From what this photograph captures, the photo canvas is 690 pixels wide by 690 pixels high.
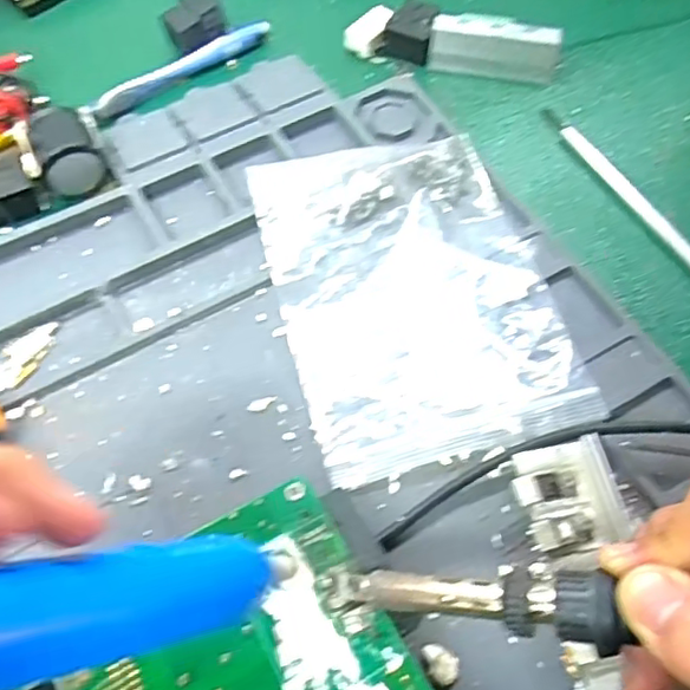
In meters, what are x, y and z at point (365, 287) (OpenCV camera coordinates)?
(0.010, -0.027, 0.338)

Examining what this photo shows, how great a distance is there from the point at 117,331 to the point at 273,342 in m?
0.073

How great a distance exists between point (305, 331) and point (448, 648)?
146mm

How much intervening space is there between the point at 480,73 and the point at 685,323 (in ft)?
0.611

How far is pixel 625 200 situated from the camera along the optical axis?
364 mm

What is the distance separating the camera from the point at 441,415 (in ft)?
0.997

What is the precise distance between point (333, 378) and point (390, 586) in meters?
0.108

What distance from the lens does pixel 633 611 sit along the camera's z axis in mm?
186

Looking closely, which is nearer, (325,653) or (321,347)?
(325,653)

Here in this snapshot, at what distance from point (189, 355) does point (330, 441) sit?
7.8cm

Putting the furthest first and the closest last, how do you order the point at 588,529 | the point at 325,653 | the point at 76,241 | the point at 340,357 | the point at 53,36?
1. the point at 53,36
2. the point at 76,241
3. the point at 340,357
4. the point at 588,529
5. the point at 325,653

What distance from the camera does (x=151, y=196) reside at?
1.182ft

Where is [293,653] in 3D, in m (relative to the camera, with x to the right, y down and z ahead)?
(-0.017, 0.100, 0.228)

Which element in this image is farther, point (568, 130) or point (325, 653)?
point (568, 130)

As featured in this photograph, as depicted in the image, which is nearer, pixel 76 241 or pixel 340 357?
pixel 340 357

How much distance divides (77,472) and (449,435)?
0.157m

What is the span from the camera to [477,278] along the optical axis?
1.099ft

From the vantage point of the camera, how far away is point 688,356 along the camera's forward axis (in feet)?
1.050

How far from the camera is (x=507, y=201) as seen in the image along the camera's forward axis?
0.365 meters

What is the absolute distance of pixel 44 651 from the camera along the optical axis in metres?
0.146

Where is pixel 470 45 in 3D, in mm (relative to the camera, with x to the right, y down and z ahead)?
(71, -168, 399)

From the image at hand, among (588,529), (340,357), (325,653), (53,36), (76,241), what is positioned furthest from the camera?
(53,36)

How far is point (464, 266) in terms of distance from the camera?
0.339 meters
